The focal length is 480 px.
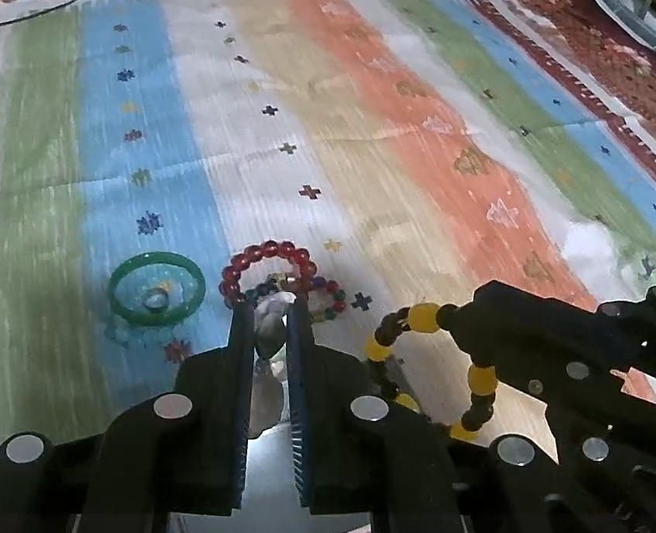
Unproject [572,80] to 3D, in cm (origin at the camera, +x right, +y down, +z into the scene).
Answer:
(44.4, -30.7, 71.4)

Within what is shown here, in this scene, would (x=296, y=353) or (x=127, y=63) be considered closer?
(x=296, y=353)

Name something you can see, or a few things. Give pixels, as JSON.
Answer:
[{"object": "green bangle", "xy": [155, 289]}, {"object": "black-and-yellow bracelet", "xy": [446, 372]}]

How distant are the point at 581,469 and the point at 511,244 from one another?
37.4 cm

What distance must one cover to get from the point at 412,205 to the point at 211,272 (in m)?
0.196

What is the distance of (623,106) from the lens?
0.696 m

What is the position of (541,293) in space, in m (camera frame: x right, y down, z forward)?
(0.199, 0.030, 0.412)

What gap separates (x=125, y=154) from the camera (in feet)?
1.356

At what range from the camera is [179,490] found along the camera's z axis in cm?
6.9

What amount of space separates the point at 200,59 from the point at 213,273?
308mm

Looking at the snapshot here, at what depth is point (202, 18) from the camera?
589mm

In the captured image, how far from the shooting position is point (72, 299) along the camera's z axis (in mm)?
317

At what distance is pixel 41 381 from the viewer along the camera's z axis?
273mm

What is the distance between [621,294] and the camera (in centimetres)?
42.4

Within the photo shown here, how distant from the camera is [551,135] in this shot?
580 mm

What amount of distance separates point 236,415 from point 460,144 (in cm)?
48.9

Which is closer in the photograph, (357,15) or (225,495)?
(225,495)

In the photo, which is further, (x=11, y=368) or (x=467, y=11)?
(x=467, y=11)
